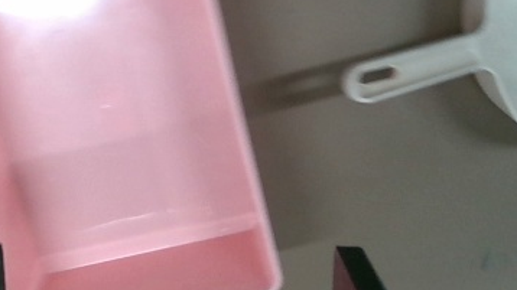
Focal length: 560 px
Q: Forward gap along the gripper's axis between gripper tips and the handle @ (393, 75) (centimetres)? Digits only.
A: 28
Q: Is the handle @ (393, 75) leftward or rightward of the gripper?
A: right
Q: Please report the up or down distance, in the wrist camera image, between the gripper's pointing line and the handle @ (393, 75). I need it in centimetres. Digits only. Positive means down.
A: -3
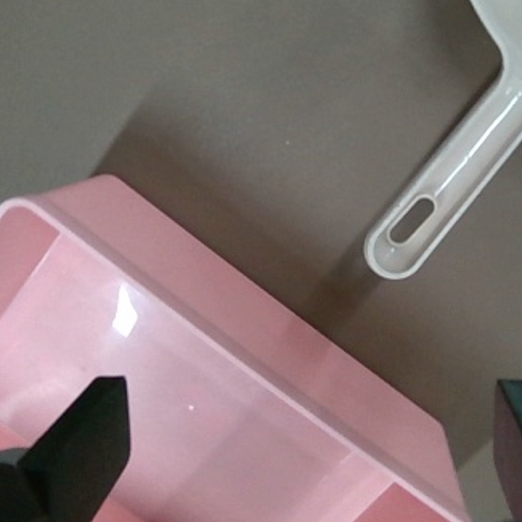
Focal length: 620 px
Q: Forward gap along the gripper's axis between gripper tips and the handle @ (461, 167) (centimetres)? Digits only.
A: 17
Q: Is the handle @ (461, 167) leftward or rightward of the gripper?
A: right
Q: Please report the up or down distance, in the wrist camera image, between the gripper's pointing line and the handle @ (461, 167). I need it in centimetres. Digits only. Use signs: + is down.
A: -6
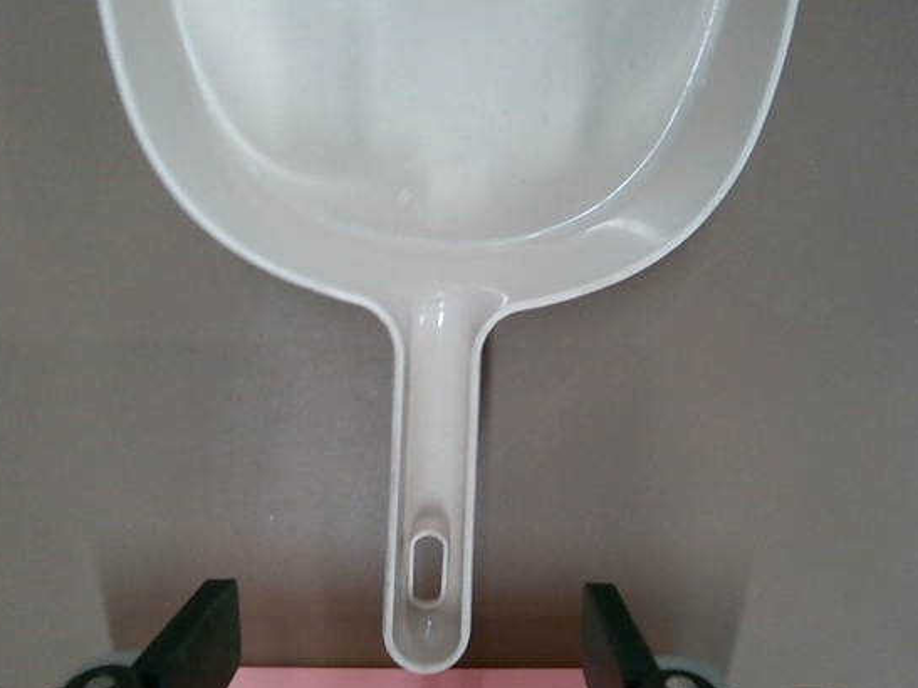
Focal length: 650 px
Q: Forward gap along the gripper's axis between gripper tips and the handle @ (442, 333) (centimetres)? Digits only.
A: 7
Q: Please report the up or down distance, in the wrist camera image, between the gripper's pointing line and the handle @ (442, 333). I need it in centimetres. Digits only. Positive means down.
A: -7
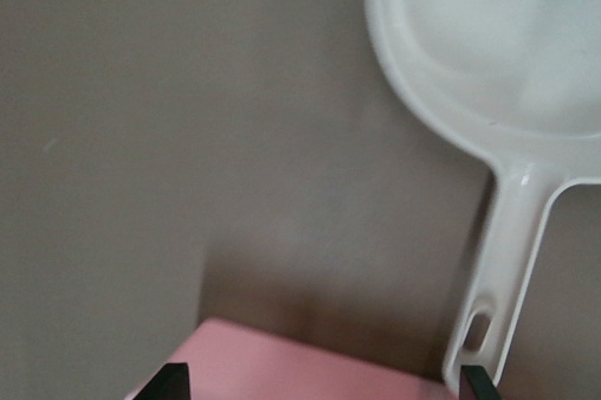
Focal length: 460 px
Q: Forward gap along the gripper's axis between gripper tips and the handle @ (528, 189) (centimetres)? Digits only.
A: 10
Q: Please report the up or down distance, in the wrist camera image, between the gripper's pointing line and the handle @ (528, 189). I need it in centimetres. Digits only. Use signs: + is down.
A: -7
